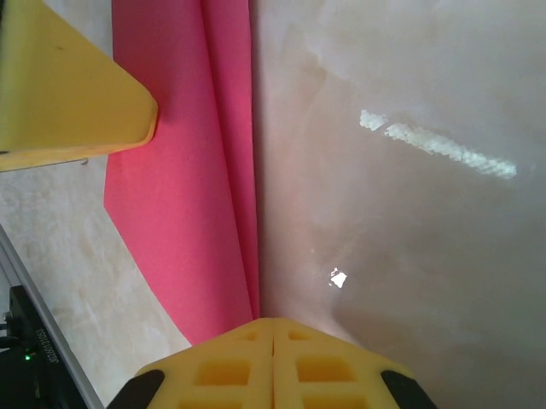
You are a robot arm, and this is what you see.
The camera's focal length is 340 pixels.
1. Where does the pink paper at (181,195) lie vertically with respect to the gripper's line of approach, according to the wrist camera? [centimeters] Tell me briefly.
Target offset 2.1 cm up.
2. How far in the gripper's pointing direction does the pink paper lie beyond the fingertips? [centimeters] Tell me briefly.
4.9 cm in the pointing direction.
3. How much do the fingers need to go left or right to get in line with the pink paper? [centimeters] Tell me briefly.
Close to 3.6 cm left.
